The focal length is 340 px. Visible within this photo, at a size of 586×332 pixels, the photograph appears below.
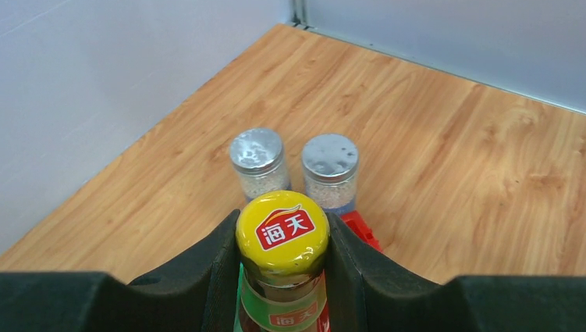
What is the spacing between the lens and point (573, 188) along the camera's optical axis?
44.9cm

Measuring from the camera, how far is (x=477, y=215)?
1.449ft

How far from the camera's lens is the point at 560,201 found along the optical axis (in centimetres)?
44.1

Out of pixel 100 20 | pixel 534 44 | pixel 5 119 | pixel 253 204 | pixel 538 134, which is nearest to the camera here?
pixel 253 204

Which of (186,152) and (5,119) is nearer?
(5,119)

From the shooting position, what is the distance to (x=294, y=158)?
1.750ft

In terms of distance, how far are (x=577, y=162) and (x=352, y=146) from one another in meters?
0.368

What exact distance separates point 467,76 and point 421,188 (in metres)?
0.343

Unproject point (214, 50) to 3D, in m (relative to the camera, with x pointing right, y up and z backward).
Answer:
(-0.154, 0.226, -0.661)

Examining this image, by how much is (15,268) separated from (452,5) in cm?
81.6

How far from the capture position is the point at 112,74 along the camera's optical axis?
51.3 centimetres

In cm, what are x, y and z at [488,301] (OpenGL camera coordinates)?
(2.0, -1.4, -3.4)

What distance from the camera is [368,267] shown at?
0.085 meters

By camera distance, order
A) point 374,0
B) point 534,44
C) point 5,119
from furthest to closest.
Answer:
point 374,0 > point 534,44 > point 5,119

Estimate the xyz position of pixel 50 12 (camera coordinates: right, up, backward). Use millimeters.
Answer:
(-302, 190, -417)

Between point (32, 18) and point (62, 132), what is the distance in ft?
0.506

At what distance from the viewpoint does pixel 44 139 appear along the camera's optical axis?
470mm

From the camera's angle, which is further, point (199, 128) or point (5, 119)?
point (199, 128)

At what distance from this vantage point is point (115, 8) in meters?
0.478

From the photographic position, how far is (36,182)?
48.3 cm

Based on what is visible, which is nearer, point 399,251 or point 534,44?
point 399,251

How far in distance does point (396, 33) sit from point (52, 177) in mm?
685

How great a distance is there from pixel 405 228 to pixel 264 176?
212mm
